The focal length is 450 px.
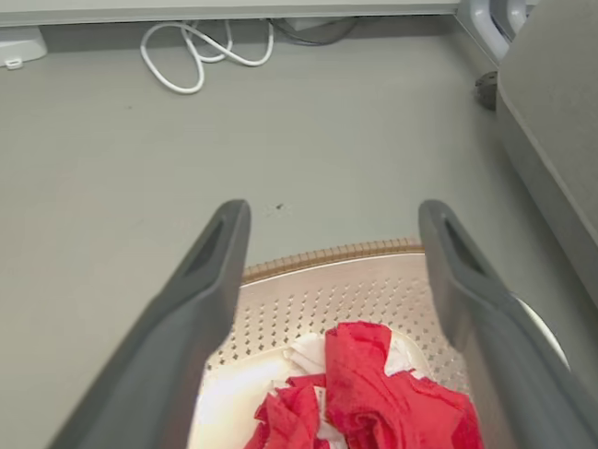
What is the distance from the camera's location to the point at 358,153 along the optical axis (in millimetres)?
617

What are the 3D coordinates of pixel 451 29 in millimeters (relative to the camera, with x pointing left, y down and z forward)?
(-287, -369, 797)

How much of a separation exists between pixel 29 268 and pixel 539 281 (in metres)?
0.573

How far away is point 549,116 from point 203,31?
530 millimetres

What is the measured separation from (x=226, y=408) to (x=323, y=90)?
0.456 m

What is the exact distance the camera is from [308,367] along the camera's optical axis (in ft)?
1.473

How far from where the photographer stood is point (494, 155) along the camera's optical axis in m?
0.640

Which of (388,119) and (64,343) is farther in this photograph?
(388,119)

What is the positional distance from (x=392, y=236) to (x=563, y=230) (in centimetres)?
19.7

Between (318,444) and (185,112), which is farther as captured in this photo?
(185,112)

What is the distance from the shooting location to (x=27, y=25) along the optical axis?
60.0 cm

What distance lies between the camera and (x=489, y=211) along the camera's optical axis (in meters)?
0.582

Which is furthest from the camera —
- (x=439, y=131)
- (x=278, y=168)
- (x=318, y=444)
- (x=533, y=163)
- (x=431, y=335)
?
(x=439, y=131)

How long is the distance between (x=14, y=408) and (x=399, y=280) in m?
0.355

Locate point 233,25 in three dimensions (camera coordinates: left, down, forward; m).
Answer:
(0.108, -0.329, 0.731)

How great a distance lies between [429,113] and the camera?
26.46 inches

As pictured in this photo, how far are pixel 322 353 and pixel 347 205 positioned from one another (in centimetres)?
19.6

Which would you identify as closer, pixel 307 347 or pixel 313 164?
pixel 307 347

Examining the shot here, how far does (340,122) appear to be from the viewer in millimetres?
645

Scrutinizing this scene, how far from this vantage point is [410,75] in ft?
2.358

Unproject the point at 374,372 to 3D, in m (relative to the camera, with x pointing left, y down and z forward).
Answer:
(-0.056, 0.107, 0.334)

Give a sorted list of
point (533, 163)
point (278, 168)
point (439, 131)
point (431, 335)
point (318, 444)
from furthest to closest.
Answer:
point (439, 131) → point (278, 168) → point (533, 163) → point (431, 335) → point (318, 444)

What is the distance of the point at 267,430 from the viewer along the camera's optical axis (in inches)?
14.02
